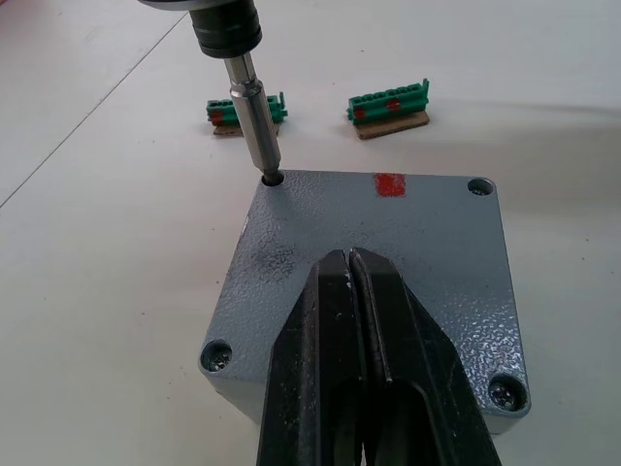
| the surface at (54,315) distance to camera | 172 mm |
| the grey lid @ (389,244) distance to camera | 107 mm |
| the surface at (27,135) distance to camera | 263 mm |
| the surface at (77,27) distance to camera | 363 mm |
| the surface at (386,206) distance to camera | 116 mm |
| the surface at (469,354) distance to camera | 86 mm |
